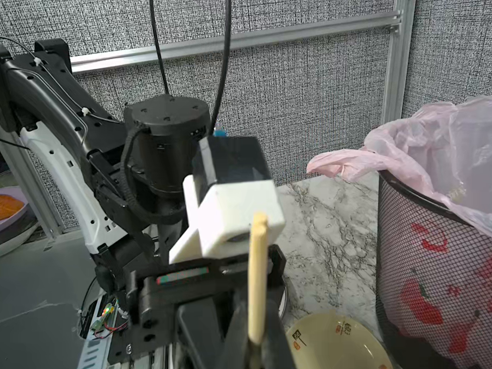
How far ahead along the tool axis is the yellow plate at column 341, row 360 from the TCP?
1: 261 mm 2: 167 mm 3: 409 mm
2

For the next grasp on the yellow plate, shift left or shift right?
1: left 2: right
2

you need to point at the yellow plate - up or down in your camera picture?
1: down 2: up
1

